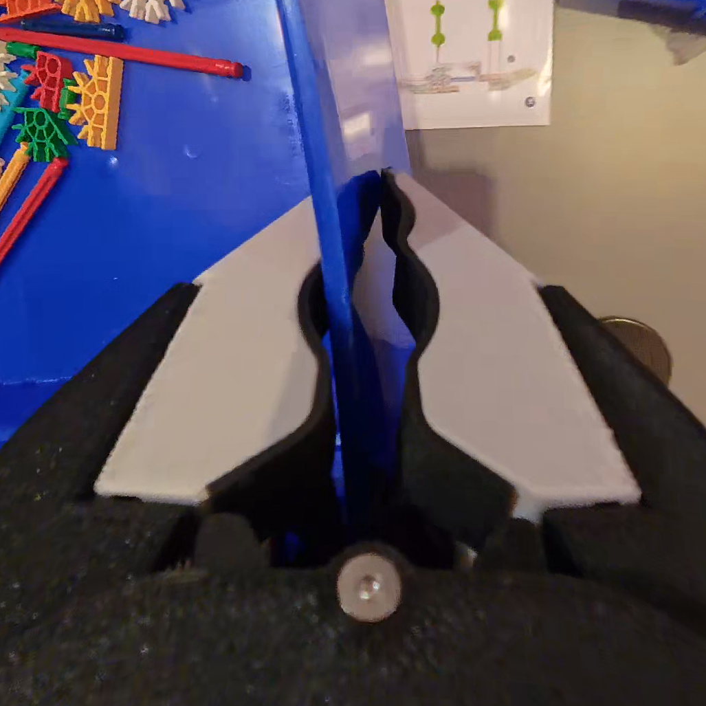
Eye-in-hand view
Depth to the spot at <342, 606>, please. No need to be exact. 6 centimetres
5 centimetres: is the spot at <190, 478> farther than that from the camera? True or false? True
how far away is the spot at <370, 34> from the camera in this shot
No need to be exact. 13 centimetres
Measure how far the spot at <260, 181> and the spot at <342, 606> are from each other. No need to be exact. 16 centimetres
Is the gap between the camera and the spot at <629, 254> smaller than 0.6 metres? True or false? True
